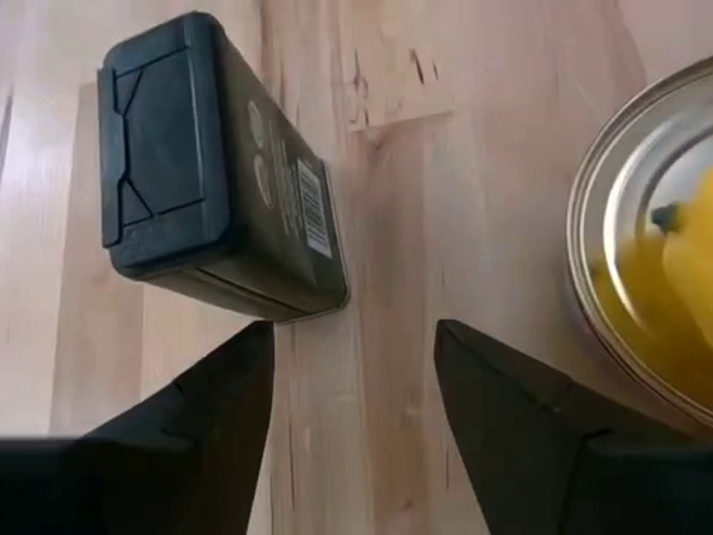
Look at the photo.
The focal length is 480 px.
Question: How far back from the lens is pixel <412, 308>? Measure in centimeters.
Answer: Looks like 16.2 centimeters.

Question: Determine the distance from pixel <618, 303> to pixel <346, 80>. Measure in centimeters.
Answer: Just about 12.8 centimeters.

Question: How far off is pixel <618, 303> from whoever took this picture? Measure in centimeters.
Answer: Depth: 10.8 centimeters.

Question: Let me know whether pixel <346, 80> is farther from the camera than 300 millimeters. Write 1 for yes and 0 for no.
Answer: 0

